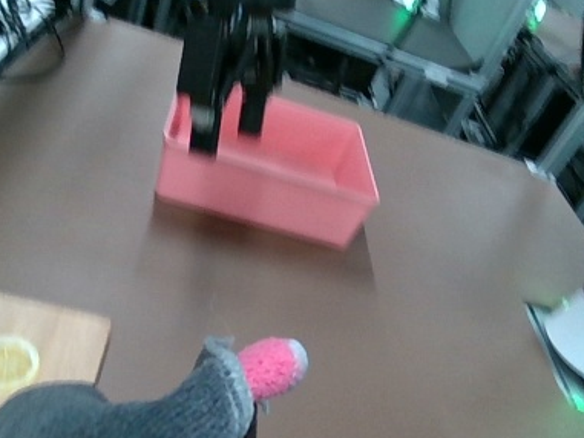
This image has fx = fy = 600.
Q: Camera distance of the cloth located at 127,424?
Options: 133 mm | 94 mm | 186 mm
A: 133 mm
Q: Please report the distance between the lens and the spot at pixel 357,170.
Options: 2144 mm | 4489 mm | 9401 mm | 1024 mm
A: 1024 mm
Q: Report the depth value at the spot at pixel 34,143.
Options: 874 mm | 372 mm | 570 mm
A: 874 mm
Q: please estimate depth for the spot at pixel 144,114
Options: 4326 mm | 2149 mm | 530 mm | 1067 mm
A: 1067 mm
Q: How far away does the spot at pixel 345,35 sit from the point where this was shot?
Options: 4355 mm | 6240 mm | 2121 mm | 3039 mm
A: 2121 mm
Q: Where along the depth axis is the spot at pixel 43,365, counting from the camera?
Options: 323 mm | 1020 mm | 574 mm
A: 574 mm
Q: What's the straight distance from the spot at pixel 377,339 over to the cloth located at 127,424?
Options: 706 mm | 1369 mm
A: 706 mm
